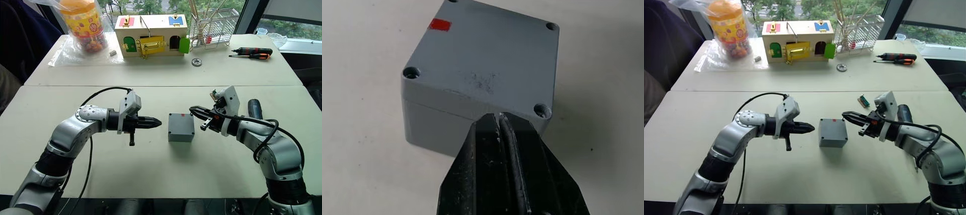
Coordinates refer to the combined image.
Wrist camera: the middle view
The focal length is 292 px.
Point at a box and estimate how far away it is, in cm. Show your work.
Location: (478, 81)
Opposite edges: (406, 62), (552, 103)
Span in pixels = √((552 - 406)² + (103 - 62)²) = 152 px
Real span ≈ 7.0 cm
Depth = focal length · real span / span in pixels = 292 · 7.0 / 152 = 13.4 cm
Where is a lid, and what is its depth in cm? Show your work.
Location: (493, 48)
Opposite edges: (419, 44), (554, 82)
Span in pixels = √((554 - 419)² + (82 - 44)²) = 140 px
Real span ≈ 6.9 cm
Depth = focal length · real span / span in pixels = 292 · 6.9 / 140 = 14.4 cm
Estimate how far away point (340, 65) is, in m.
0.203
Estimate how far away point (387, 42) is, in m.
0.224
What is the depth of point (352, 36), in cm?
22.3
